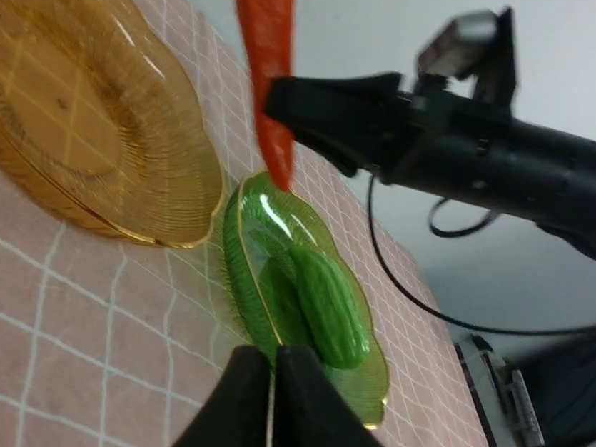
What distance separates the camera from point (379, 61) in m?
0.841

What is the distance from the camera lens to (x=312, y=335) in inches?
23.16

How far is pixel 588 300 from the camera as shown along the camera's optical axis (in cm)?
131.4

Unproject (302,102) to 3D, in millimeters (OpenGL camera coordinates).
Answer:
(2, 68, -365)

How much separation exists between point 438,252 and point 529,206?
80.0 centimetres

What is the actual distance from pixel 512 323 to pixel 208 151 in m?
1.023

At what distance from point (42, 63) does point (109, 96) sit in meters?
0.062

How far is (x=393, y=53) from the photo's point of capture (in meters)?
0.835

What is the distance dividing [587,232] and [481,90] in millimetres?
105

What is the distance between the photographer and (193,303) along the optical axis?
0.435m

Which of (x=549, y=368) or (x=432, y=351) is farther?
(x=549, y=368)

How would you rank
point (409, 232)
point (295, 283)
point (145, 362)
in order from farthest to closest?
point (409, 232) > point (295, 283) > point (145, 362)

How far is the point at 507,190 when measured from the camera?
14.49 inches

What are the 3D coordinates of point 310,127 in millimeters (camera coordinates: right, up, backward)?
(7, 55, -367)

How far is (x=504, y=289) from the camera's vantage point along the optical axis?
1.256 m

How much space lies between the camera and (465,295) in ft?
4.155

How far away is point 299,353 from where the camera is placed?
0.109 meters

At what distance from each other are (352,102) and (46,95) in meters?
0.190

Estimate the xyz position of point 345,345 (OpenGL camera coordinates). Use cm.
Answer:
(4.2, -10.9, -57.3)

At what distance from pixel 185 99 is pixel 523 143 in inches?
10.11

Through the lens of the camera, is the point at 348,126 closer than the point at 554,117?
Yes

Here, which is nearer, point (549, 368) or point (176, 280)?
point (176, 280)

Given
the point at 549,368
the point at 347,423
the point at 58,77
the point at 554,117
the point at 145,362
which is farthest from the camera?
the point at 549,368
